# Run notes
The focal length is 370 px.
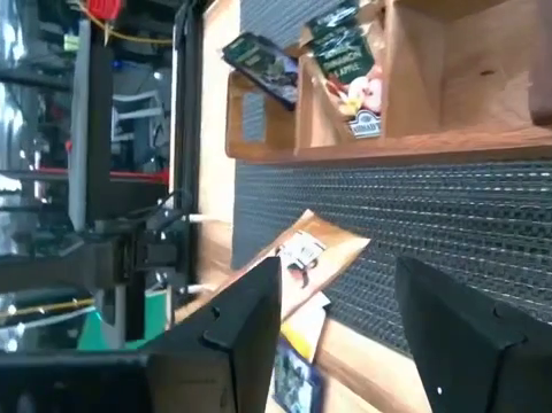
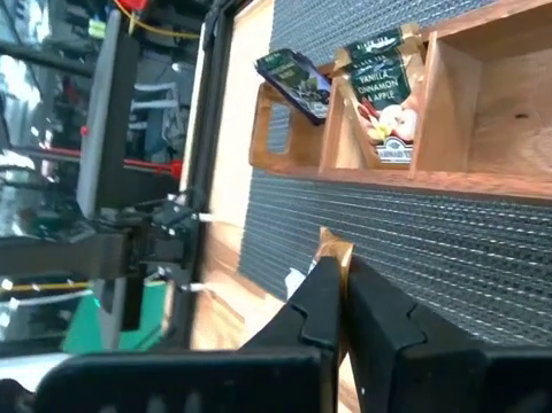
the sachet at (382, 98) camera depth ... 8.1in
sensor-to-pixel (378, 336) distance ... 2.6in
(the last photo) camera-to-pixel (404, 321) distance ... 2.5in
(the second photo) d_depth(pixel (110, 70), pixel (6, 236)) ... 14.3in
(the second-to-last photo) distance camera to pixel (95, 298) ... 38.7in
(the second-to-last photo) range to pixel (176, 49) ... 25.0in
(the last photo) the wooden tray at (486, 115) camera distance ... 7.2in
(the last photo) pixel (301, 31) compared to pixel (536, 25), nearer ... Pixel (536, 25)
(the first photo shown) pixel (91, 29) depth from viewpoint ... 33.4in
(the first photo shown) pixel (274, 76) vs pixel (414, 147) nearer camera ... Pixel (414, 147)
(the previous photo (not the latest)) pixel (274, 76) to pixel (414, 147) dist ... 5.9in
